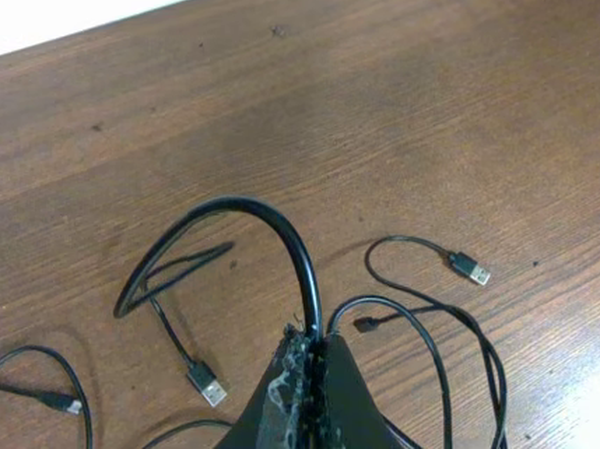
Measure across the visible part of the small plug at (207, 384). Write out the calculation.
Real size ≈ 3.1 cm
Edges: (193, 365), (220, 402)
Apparent size = √((220 − 193)² + (402 − 365)²) = 46 px
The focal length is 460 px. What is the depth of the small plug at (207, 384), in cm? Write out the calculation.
Distance from the camera = focal length × real size / apparent size = 460 × 3.1 / 46 = 31.0 cm
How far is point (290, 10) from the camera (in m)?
0.467
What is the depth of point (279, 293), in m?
0.344
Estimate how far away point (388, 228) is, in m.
0.375
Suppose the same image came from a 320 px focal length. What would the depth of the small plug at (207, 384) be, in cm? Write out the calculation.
Distance from the camera = focal length × real size / apparent size = 320 × 3.1 / 46 = 21.6 cm
